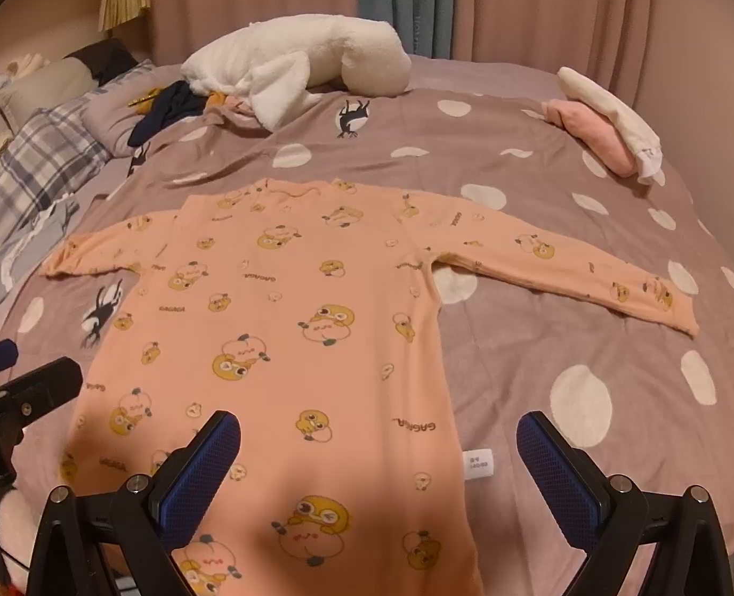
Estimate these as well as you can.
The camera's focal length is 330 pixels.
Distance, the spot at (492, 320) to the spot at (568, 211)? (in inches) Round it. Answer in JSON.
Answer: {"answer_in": 11}
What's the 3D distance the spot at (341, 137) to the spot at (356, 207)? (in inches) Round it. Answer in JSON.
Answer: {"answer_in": 11}
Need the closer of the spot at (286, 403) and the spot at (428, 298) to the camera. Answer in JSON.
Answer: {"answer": "spot at (286, 403)"}
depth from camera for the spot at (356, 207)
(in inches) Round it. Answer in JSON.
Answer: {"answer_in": 16}
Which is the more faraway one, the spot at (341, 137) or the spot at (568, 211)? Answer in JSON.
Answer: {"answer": "spot at (341, 137)"}
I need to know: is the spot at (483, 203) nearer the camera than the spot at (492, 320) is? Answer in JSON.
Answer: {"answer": false}
